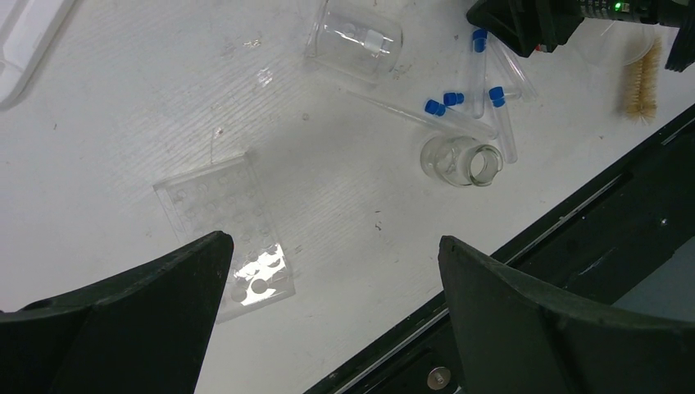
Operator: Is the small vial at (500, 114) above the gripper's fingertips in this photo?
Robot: yes
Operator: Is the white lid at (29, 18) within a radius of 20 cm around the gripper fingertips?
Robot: no
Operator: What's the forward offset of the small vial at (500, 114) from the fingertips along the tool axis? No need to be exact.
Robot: 9 in
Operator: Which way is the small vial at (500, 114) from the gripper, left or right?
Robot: right
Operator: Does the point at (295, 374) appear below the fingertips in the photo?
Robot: yes
